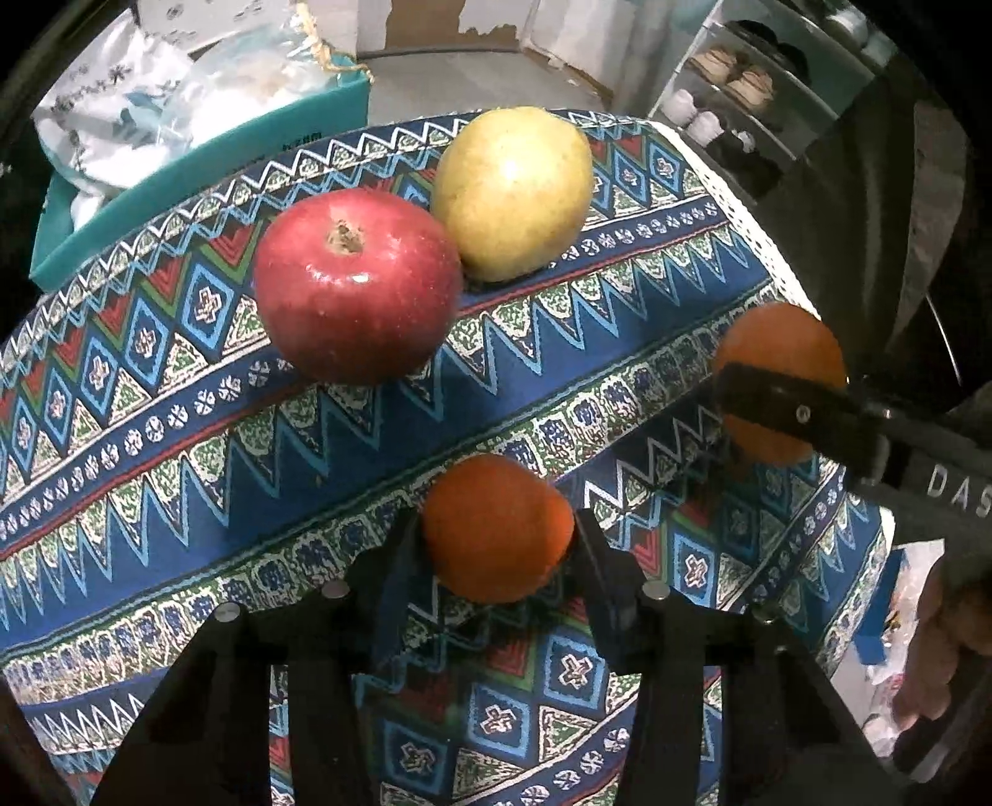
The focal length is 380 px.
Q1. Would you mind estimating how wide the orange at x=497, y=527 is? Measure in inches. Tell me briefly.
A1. Measured across, the orange at x=497, y=527 comes to 1.7 inches.

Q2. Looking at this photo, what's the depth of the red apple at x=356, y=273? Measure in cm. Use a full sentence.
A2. From the viewpoint of this photo, the red apple at x=356, y=273 is 9.6 centimetres away.

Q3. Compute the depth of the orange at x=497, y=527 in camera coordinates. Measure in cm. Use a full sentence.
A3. Measured from the camera, the orange at x=497, y=527 is 9.8 centimetres away.

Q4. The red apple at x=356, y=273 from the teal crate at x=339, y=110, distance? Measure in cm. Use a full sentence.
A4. The straight-line distance between the red apple at x=356, y=273 and the teal crate at x=339, y=110 is 28.0 centimetres.

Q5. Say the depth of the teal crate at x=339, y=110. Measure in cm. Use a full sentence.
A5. The z-distance from the camera to the teal crate at x=339, y=110 is 22.9 centimetres.

